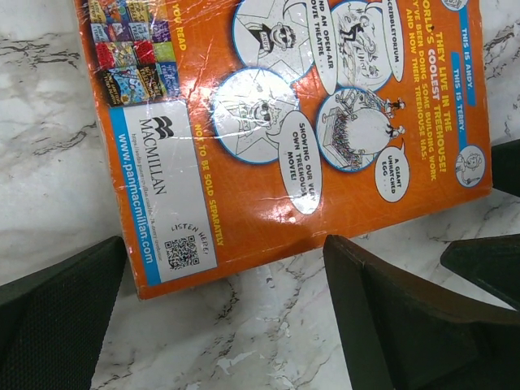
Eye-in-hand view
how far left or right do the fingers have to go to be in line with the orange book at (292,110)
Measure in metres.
Right by 0.029 m
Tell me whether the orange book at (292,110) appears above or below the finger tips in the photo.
Above
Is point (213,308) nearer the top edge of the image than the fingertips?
No
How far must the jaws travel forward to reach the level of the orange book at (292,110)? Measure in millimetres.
About 42 mm
